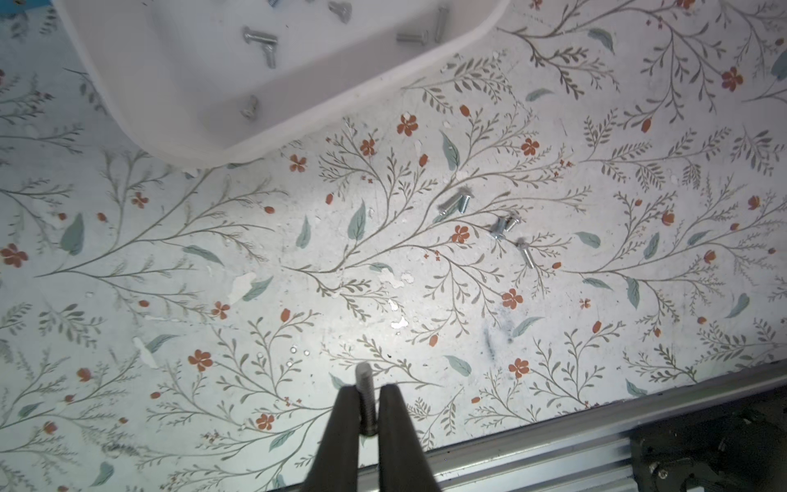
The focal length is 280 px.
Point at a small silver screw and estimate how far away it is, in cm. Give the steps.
Position in the image: (403, 36)
Endpoints: (396, 40), (428, 37)
Apparent size = sqrt((428 - 396)**2 + (40 - 37)**2) = 32 px
Actual size ~ 2.5 cm
Distance from the camera = focal length * actual size / apparent size = 280 * 2.5 / 32 = 21.9 cm
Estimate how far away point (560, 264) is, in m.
0.244
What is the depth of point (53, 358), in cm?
23.0
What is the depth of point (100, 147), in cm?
21.4
